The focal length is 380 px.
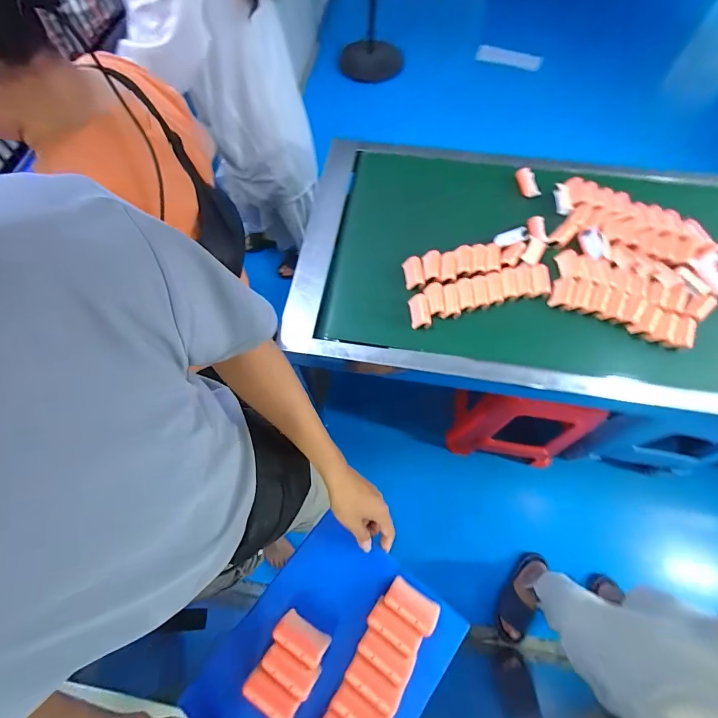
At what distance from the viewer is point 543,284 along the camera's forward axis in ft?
2.88

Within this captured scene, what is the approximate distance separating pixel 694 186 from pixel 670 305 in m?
0.44

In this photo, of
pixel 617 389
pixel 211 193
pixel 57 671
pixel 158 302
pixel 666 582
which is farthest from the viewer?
pixel 666 582

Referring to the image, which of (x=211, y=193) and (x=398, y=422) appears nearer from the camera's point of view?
(x=211, y=193)

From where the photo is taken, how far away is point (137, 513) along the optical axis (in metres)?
0.27

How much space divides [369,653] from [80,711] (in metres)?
0.35

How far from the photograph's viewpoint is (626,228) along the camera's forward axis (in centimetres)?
95.7

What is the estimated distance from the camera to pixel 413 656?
51.3cm

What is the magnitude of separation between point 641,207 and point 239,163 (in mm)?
1185

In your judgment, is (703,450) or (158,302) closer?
(158,302)

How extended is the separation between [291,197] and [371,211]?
1.186 ft

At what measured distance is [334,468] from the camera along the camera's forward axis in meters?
0.57

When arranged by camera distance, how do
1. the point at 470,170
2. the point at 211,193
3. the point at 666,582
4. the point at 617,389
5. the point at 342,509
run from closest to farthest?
the point at 342,509 → the point at 211,193 → the point at 617,389 → the point at 470,170 → the point at 666,582

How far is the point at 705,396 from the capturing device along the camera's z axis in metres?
0.77

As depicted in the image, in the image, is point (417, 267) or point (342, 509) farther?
point (417, 267)

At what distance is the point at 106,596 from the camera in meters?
0.27

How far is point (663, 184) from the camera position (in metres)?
1.04

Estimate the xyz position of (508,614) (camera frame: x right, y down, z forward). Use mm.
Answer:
(504, 861, 1272)

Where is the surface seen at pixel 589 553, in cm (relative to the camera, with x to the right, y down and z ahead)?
(100.5, 84.8, 164.7)

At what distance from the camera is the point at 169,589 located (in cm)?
35.3

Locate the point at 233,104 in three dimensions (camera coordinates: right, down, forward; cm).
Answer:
(-37.6, -76.3, 112.9)

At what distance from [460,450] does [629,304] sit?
75.4cm

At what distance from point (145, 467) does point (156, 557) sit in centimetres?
9.6
